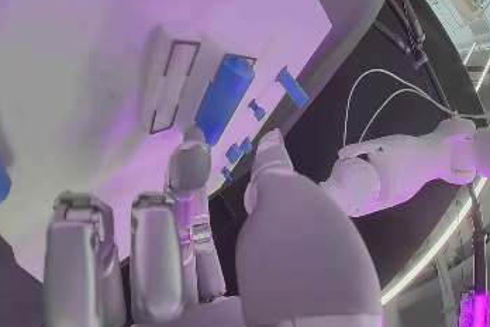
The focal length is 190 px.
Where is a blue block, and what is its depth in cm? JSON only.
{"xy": [234, 76], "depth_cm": 11.3}
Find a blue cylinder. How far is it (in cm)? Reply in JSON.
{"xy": [285, 79], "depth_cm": 20.8}
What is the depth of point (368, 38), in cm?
45.8
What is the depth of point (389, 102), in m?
0.480
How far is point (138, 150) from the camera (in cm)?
13.9
